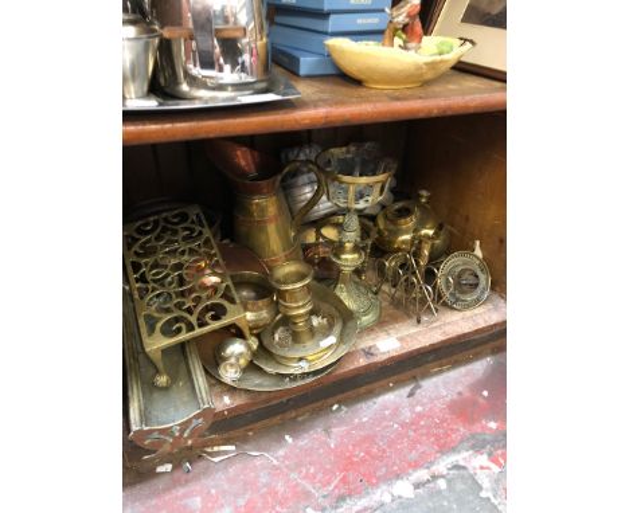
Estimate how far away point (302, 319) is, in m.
0.700
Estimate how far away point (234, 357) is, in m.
0.667
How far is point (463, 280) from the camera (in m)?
0.890
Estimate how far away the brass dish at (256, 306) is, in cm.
75.8
